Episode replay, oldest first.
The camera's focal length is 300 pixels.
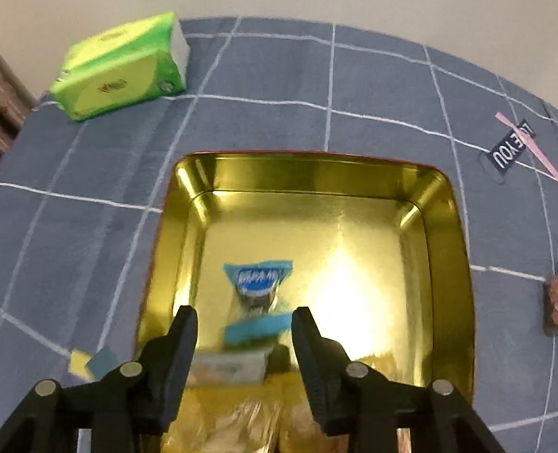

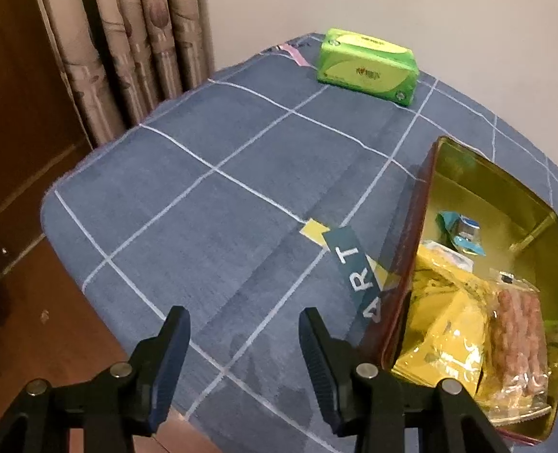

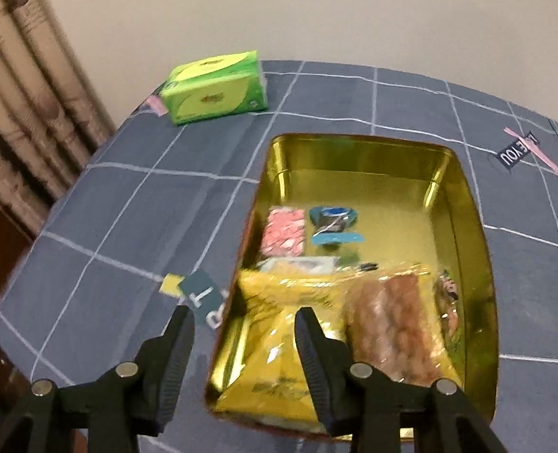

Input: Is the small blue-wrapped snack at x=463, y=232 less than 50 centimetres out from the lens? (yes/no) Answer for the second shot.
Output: Yes
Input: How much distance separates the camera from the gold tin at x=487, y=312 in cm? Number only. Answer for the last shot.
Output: 16.0
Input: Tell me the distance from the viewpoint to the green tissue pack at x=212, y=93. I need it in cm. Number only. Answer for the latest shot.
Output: 34.9
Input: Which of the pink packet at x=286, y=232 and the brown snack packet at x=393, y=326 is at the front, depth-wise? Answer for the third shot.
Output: brown snack packet
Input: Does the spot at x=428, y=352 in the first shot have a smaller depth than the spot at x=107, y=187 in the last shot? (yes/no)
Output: Yes
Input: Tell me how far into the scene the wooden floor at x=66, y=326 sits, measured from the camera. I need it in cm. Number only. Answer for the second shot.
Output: 63.0
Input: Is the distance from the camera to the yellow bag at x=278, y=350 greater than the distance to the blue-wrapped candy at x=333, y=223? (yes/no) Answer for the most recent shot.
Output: No
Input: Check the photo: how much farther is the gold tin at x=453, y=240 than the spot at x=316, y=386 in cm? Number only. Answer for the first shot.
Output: 8.0
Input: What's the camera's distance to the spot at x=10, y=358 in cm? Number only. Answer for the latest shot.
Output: 19.5
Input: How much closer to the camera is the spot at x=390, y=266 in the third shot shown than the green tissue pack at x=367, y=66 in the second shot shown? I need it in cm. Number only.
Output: 10.4
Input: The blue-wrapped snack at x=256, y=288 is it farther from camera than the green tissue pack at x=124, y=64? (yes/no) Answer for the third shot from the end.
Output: No
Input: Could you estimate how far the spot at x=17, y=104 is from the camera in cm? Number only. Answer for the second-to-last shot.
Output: 49.4
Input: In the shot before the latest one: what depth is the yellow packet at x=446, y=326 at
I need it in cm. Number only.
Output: 14.3
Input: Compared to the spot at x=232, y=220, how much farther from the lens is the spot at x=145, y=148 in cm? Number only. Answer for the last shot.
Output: 9.5
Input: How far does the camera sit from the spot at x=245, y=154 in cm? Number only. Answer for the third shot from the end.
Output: 17.4
